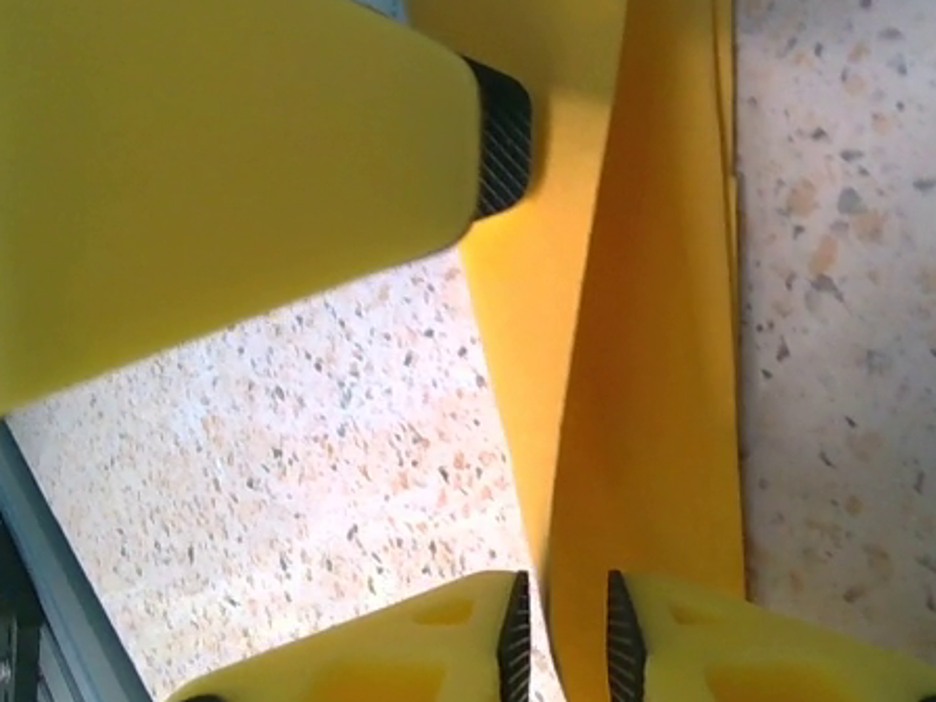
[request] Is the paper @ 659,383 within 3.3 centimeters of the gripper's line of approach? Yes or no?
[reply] Yes.
